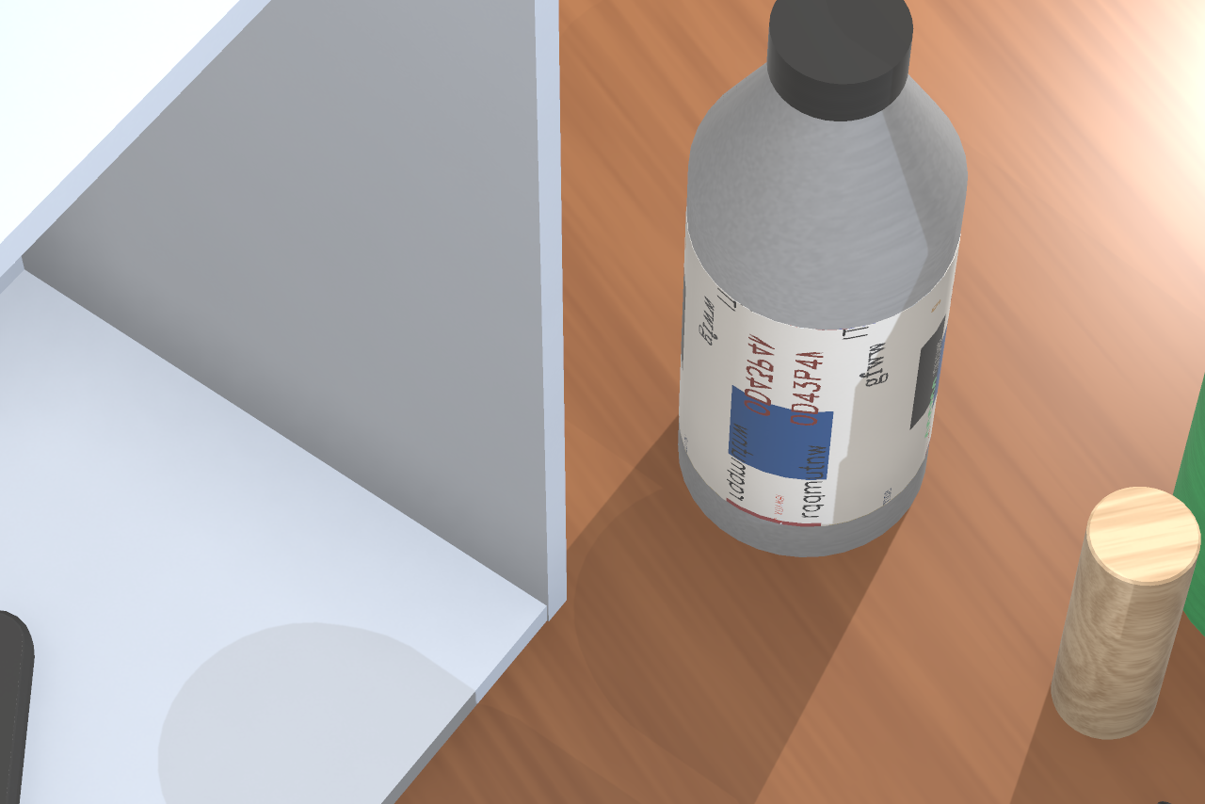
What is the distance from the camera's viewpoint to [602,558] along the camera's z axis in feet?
2.948

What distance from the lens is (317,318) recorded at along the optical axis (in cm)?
84.6

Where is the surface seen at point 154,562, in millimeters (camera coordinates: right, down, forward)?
(-108, 39, 889)

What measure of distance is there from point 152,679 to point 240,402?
7.7 cm

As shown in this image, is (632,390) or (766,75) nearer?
(766,75)

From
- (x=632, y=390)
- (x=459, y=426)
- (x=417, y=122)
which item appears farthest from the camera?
(x=632, y=390)

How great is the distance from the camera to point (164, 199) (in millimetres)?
851

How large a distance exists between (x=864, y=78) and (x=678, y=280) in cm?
18.5

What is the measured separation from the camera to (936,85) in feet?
3.195

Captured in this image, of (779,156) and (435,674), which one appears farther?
(435,674)

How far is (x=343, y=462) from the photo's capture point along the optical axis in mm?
897

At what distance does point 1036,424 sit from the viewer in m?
0.919

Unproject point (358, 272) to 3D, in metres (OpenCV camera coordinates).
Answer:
(-0.054, -0.028, 0.815)

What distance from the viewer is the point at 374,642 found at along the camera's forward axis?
878 millimetres

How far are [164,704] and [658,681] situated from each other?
11.7cm

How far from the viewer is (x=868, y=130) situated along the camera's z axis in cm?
78.0

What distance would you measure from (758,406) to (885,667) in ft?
0.260
